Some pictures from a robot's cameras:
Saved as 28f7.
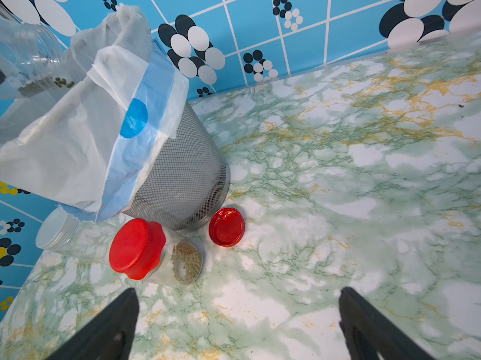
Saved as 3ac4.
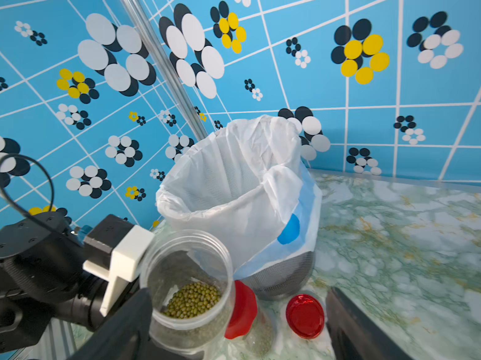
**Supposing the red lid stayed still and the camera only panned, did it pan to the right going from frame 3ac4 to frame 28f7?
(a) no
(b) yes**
(b)

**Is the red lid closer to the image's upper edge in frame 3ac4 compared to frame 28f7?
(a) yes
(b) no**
(b)

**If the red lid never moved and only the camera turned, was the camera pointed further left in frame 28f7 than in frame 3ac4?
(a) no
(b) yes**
(a)

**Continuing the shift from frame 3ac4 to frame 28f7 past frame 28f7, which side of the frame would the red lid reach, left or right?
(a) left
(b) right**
(a)

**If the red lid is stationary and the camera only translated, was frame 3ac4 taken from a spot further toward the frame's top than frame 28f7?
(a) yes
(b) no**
(a)

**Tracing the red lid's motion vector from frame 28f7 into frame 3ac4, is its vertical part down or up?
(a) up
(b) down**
(b)

